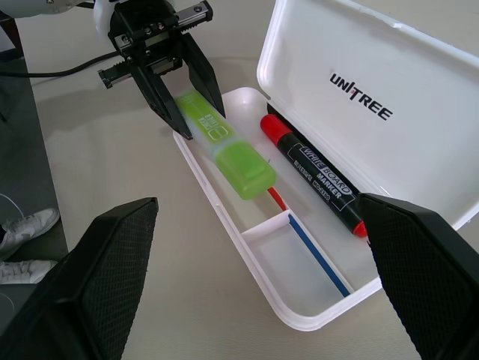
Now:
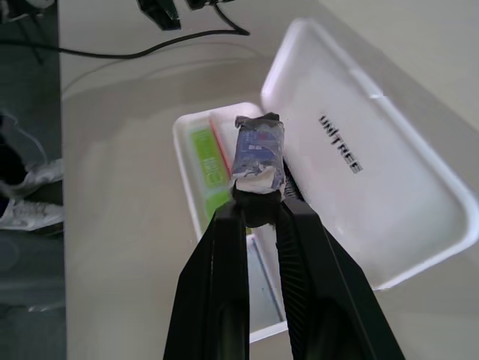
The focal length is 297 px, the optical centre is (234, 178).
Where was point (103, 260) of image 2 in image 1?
hidden
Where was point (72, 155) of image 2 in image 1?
[63, 176]
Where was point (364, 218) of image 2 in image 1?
[408, 163]
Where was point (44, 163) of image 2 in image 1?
[22, 218]
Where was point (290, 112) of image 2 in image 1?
[293, 84]
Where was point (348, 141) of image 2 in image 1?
[370, 88]
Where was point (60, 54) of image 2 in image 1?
[30, 80]
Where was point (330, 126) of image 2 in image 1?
[344, 82]
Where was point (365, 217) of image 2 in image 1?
[409, 161]
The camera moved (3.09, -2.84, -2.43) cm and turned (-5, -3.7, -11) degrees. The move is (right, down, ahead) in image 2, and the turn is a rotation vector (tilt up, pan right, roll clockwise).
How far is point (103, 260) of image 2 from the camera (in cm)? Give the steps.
Match in image 1: hidden, so can't triangulate
Estimated depth ≈ 22.5 cm
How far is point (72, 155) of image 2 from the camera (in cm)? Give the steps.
Match in image 1: (63, 176)
Lens distortion: small
Without the rotation = (63, 176) rotated by (5, 3.7, 11) degrees = (92, 121)
Shift in y = 121 - 155 = -34 px
Pixels from centre = 121 - 178 = -57 px
Depth = (focal length · move down - pixels from centre · move ahead) / shift = (297 · (-2.84) - (-57) · (-2.43)) / (-34) = (-843.48 - 138.51) / (-34) = -981.99 / (-34) = 28.9 cm
